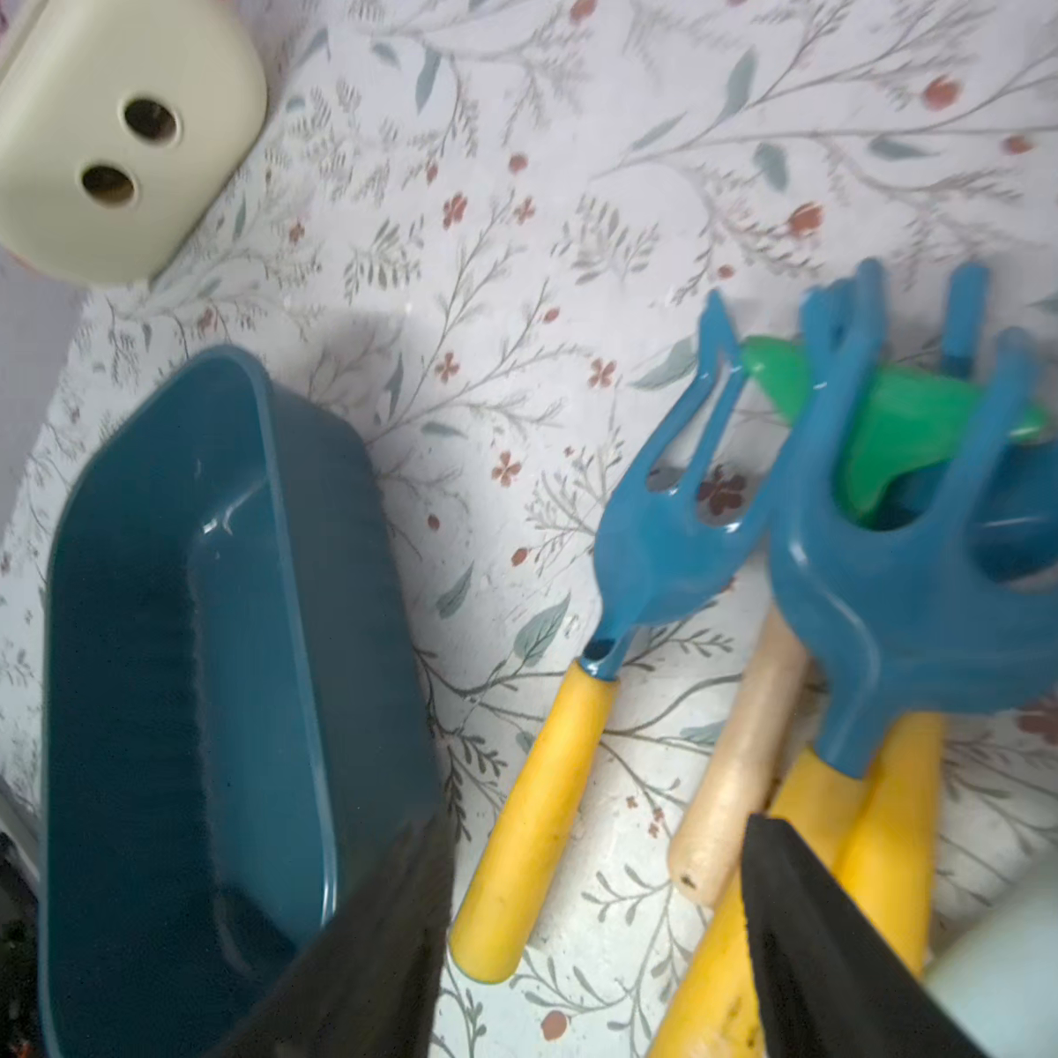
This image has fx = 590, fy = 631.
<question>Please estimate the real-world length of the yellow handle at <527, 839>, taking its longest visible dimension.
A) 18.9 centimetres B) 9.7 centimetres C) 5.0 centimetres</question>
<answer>B</answer>
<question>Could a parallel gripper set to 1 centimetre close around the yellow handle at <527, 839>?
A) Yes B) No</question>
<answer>B</answer>
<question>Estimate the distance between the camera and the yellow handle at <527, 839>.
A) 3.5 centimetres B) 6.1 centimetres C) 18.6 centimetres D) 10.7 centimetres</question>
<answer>C</answer>
